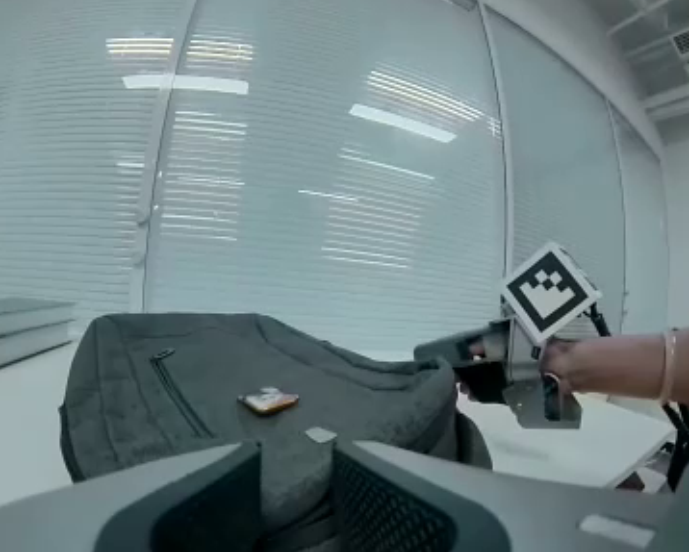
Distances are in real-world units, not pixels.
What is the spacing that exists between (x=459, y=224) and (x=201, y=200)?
76.8 centimetres

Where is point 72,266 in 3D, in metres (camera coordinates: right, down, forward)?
(-0.660, -0.039, 0.527)

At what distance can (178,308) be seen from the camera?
630mm

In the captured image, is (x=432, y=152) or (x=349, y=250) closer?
(x=349, y=250)

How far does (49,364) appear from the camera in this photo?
29.4 centimetres

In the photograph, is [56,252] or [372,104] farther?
[372,104]

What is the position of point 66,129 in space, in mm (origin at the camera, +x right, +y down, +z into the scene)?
(-712, -418, 522)

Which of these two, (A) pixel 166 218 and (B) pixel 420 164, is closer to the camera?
(A) pixel 166 218

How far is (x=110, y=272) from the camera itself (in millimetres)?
564

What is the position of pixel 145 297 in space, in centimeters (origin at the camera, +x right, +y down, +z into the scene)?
(-48.0, 4.5, 60.0)

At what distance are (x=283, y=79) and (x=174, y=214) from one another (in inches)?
19.35

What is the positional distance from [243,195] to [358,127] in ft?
1.289

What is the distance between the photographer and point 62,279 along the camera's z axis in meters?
0.516

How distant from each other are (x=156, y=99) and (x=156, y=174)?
0.713 feet

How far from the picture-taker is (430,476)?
2.62 inches

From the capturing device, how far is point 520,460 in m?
0.251

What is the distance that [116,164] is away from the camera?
574 millimetres

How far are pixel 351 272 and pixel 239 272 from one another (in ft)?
0.975

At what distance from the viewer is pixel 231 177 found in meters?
0.687

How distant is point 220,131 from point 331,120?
0.311m

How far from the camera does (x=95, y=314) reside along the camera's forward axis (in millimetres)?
544
